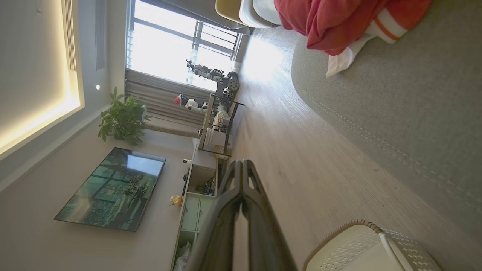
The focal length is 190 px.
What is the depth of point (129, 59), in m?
3.71
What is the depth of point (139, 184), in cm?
229.4
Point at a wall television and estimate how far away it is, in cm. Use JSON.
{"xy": [113, 188], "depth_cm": 216.9}
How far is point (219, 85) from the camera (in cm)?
329.1
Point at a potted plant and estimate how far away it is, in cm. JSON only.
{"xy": [122, 116], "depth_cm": 300.9}
